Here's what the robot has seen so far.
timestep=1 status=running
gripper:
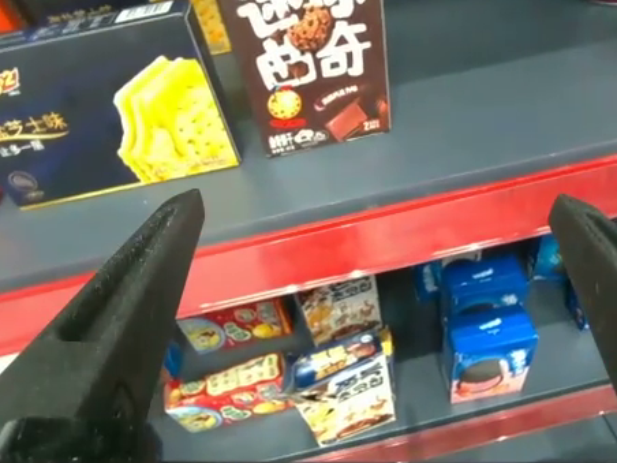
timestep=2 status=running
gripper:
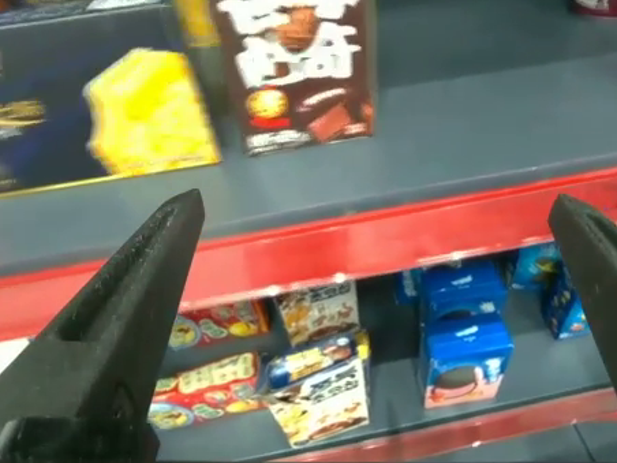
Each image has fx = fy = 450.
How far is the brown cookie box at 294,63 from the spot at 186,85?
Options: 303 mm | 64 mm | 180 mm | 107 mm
64 mm
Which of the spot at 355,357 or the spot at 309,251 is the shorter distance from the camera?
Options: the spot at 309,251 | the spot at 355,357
the spot at 309,251
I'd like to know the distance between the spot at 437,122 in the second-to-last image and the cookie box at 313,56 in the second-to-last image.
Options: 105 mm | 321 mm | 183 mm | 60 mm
105 mm
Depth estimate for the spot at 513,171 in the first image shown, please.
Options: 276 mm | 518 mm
276 mm
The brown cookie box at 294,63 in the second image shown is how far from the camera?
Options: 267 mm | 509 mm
267 mm
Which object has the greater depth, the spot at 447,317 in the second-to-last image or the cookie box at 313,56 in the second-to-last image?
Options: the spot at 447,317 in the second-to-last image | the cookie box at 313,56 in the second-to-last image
the spot at 447,317 in the second-to-last image
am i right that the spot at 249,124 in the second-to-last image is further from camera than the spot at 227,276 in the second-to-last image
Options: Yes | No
Yes
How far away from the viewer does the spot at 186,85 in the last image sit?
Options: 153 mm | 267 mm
267 mm
